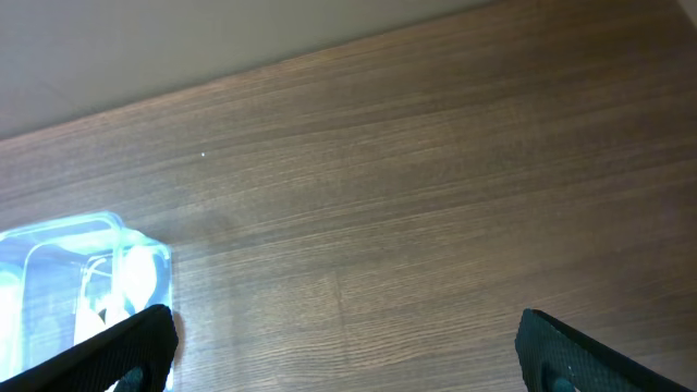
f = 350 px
point (450, 281) depth estimate: 0.362 metres.
point (523, 171) depth estimate: 0.389 metres.
point (263, 322) depth estimate: 0.370 metres.
point (595, 109) depth estimate: 0.401 metres.
point (159, 69) depth estimate: 0.442 metres.
point (78, 244) depth estimate: 0.370 metres.
